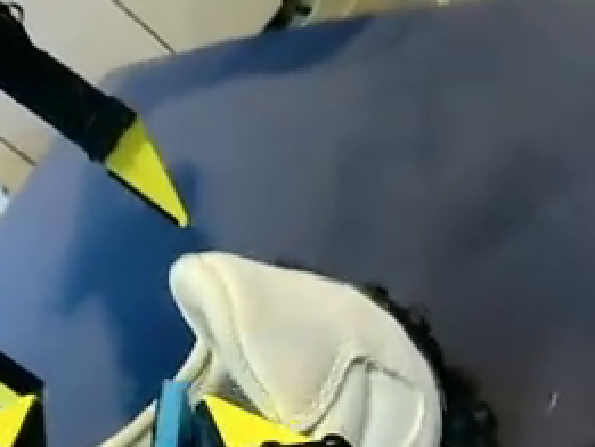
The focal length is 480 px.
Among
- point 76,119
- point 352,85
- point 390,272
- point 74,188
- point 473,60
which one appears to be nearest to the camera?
point 76,119

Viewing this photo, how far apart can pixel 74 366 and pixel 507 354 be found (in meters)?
0.31

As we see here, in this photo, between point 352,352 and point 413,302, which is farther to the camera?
point 413,302

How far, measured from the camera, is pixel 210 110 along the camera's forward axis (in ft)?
1.51

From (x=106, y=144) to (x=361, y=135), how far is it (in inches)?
7.43

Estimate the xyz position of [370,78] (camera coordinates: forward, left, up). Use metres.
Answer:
(0.329, -0.056, 0.098)

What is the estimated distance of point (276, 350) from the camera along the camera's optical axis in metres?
0.10

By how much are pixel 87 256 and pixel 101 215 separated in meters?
0.06

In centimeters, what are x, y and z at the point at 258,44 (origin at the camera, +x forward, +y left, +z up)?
(48.6, 3.2, 18.7)

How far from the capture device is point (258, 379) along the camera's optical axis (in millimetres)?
91

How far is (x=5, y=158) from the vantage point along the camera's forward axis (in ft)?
6.08

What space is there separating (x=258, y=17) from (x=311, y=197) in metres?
2.30

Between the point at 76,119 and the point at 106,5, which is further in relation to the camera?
the point at 106,5

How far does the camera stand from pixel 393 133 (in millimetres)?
286

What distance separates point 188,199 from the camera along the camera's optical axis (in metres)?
0.39

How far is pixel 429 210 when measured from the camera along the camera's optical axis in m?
0.24

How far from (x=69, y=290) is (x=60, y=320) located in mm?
35

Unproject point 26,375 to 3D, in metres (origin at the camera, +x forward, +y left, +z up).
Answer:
(0.154, 0.098, -0.059)

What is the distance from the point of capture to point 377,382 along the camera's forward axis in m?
0.11

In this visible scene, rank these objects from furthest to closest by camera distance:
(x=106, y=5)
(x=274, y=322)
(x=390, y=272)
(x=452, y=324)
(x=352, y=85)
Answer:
(x=106, y=5) > (x=352, y=85) > (x=390, y=272) > (x=452, y=324) > (x=274, y=322)

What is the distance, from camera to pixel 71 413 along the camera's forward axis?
0.990ft

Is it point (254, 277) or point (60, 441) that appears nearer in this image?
point (254, 277)

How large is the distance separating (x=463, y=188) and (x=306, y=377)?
16.3 centimetres
